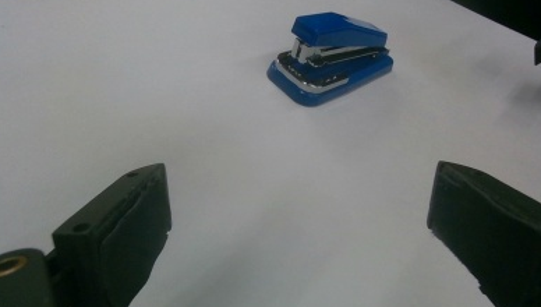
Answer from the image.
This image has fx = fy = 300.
Taking 0.13 meters as the threshold, is the spot at pixel (119,247) beyond it from the camera? (Y/N) -> N
How far back from the lens is the spot at pixel (317,182)? Answer in metres. -> 0.195 meters
Please compute the straight-line distance between the spot at pixel (283,91) and the spot at pixel (18,141). Answer in metres. -> 0.179 meters
What's the camera depth reading for the spot at pixel (18,141)? Answer in metres. -> 0.170 meters
In this picture, how far from the camera is the spot at pixel (283,91)? Answer in metres. -> 0.251 meters
